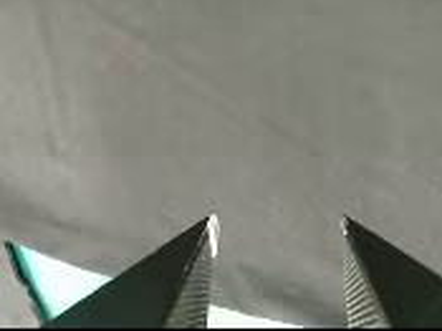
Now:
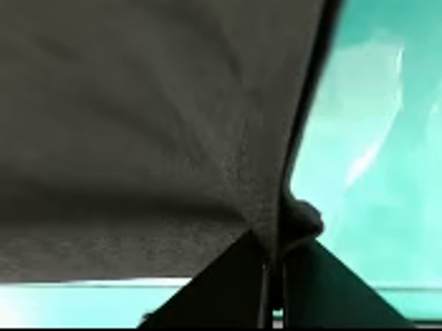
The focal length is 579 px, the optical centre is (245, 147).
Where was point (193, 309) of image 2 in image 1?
on the gripper
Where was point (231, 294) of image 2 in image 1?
on the gripper
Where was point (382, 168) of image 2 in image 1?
out of view
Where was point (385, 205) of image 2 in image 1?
out of view
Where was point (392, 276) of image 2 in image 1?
out of view
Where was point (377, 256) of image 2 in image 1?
out of view
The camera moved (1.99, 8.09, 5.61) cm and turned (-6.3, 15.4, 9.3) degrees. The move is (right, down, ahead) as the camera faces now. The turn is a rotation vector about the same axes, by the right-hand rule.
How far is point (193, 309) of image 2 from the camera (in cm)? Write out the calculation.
Same point in image 1: it moves with the camera, so can't triangulate
Depth ≈ 11.0 cm
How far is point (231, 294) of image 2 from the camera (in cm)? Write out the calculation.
Same point in image 1: it moves with the camera, so can't triangulate
Depth ≈ 11.7 cm
